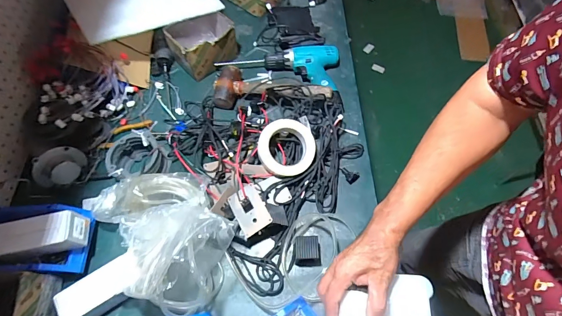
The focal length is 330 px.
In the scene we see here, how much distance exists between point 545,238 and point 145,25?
0.771 metres

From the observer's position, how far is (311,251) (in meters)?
0.603

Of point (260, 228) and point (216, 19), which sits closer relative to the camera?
point (260, 228)

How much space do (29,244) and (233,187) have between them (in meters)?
0.342

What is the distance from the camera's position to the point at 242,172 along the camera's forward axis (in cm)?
64.9

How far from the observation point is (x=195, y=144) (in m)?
0.691

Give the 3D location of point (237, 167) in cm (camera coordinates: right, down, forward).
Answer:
(-8.3, 1.8, 64.3)

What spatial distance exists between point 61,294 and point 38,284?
0.040 meters

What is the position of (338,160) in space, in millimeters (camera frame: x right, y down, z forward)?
(122, 6, 687)

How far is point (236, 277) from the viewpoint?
61.3cm

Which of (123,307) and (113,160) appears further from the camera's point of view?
(113,160)

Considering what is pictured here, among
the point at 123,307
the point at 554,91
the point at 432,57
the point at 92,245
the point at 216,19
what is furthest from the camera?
the point at 432,57

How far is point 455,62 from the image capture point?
1809mm

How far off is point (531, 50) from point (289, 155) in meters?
0.472

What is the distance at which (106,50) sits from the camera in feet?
2.381

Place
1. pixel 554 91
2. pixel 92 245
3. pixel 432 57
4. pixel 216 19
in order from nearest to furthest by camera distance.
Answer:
pixel 554 91 < pixel 92 245 < pixel 216 19 < pixel 432 57

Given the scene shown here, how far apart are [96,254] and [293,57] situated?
603 millimetres

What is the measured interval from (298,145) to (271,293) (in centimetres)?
29.6

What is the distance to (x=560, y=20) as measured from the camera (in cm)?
26.2

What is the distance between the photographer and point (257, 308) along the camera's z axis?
0.585 metres

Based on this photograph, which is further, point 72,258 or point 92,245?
point 92,245

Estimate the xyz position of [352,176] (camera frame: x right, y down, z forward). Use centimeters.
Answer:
(15.1, 3.8, 68.3)

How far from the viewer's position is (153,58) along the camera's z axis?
84.3cm
